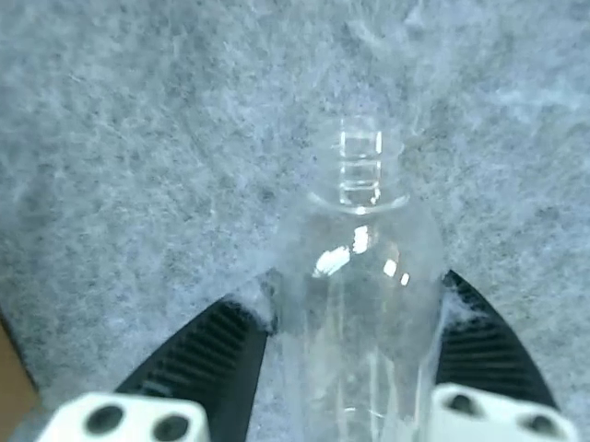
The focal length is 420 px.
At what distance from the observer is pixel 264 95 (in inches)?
4.30

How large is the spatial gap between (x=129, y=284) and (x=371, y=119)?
93 millimetres

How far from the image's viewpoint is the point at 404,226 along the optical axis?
0.116 meters

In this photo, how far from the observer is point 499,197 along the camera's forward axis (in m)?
0.118

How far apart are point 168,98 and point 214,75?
0.014 m

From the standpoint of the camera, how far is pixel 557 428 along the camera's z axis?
68 mm

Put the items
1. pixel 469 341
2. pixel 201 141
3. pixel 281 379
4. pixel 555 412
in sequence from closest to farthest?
pixel 555 412 < pixel 469 341 < pixel 201 141 < pixel 281 379

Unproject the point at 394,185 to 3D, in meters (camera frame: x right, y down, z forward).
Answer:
(0.027, -0.009, 0.113)

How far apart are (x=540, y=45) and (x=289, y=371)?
4.68 inches

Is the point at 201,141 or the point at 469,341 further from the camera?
the point at 201,141

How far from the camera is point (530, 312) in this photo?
0.134 m

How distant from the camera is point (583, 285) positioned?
0.129 meters

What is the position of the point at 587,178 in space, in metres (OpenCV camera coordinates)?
(0.080, -0.011, 0.114)

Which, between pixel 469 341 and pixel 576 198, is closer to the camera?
pixel 469 341

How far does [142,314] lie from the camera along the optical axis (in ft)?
0.471

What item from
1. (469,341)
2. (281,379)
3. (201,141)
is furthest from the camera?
(281,379)

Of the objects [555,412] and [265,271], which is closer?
[555,412]

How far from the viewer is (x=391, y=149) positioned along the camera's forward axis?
0.366 ft

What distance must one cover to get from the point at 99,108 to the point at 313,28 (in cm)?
6.1

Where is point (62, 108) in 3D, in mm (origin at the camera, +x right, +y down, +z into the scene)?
(-63, -30, 114)

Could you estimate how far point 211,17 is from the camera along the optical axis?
102 millimetres

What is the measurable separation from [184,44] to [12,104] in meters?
0.052

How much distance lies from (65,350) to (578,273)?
175 mm
